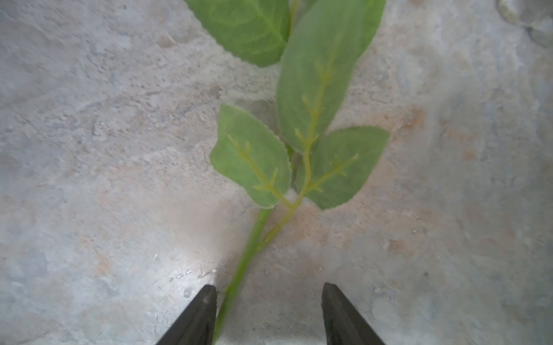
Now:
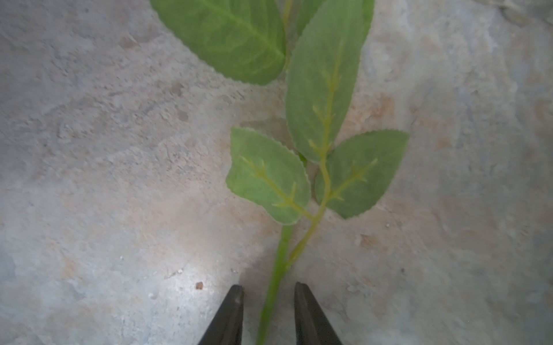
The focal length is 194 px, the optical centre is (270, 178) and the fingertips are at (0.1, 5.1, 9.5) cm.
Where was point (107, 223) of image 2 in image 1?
[142, 222]
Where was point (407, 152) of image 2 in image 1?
[435, 162]
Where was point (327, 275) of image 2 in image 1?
[356, 277]
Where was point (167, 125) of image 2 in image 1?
[204, 127]
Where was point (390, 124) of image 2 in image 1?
[421, 135]
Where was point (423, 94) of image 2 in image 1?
[452, 107]
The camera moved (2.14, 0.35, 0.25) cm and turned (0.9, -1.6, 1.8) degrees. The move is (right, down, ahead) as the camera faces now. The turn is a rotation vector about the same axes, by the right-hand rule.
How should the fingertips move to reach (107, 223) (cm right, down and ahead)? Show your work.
In image 1: (142, 222)
Lens distortion: small
Corrected for the turn = (142, 222) rotated by (-0.9, 1.6, -1.8) degrees = (151, 228)
Parallax in x = 151 - 107 = 44 px
Pixels from centre = 151 - 270 = -119 px
Depth = (focal length · move right - pixels from centre · move ahead) / parallax = (194 · 2.14 - (-119) · 0.25) / 44 = (415.16 - (-29.75)) / 44 = 444.91 / 44 = 10.1 cm
Right of the camera = (x - centre x) · depth / focal length = (107 - 270) · 10.1 / 194 = -8.5 cm
Down from the camera = (y - centre y) · depth / focal length = (223 - 178) · 10.1 / 194 = 2.3 cm
Offset = (right, down, depth) - fingertips = (-8.5, 2.3, 10.1) - (0.1, 5.1, 9.5) = (-8.6, -2.8, 0.6) cm
If I closed now, would that point be between the fingertips? no
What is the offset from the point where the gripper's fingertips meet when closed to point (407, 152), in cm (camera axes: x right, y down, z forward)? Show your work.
In image 1: (435, 162)
Lens distortion: small
Corrected for the turn = (435, 162) rotated by (-0.9, 1.6, -1.8) degrees = (444, 159)
Parallax in x = 444 - 407 = 37 px
Pixels from centre = 444 - 270 = 174 px
Depth = (focal length · move right - pixels from centre · move ahead) / parallax = (194 · 2.14 - 174 · 0.25) / 37 = (415.16 - 43.5) / 37 = 371.66 / 37 = 10.0 cm
Right of the camera = (x - centre x) · depth / focal length = (407 - 270) · 10.0 / 194 = 7.1 cm
Down from the camera = (y - centre y) · depth / focal length = (152 - 178) · 10.0 / 194 = -1.3 cm
Offset = (right, down, depth) - fingertips = (7.1, -1.3, 10.0) - (0.1, 5.1, 9.5) = (7.0, -6.4, 0.5) cm
If I closed now, would that point be between the fingertips? no
